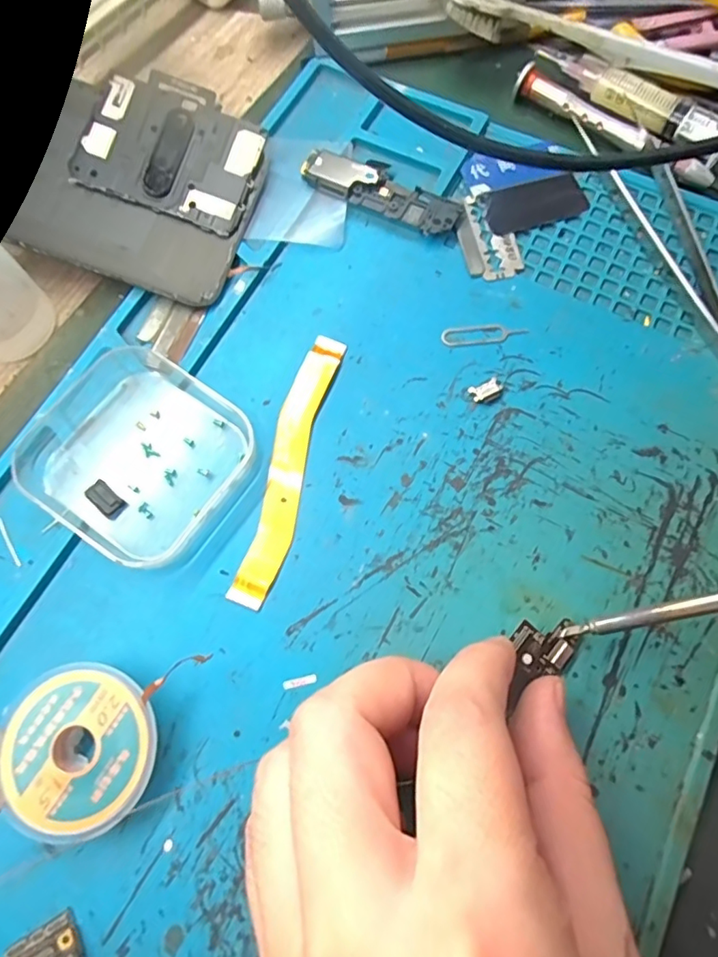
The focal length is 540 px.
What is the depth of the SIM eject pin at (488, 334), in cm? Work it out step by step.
Edge pixels: (440, 338), (527, 330)
Physical size ≈ 3.4 cm
Size in the image = √((527 − 440)² + (338 − 330)²) = 87 px
Distance = focal length × physical size ÷ size in the image = 540 × 3.4 ÷ 87 = 21.1 cm
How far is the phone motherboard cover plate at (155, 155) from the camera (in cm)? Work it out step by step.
Edge pixels: (75, 92), (263, 161)
Physical size ≈ 8.0 cm
Size in the image = √((263 − 75)² + (161 − 92)²) = 200 px
Distance = focal length × physical size ÷ size in the image = 540 × 8.0 ÷ 200 = 21.6 cm
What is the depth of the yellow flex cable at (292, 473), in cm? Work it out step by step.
Edge pixels: (327, 337), (247, 608)
Physical size ≈ 9.9 cm
Size in the image = √((327 − 247)² + (608 − 337)²) = 283 px
Distance = focal length × physical size ÷ size in the image = 540 × 9.9 ÷ 283 = 18.9 cm
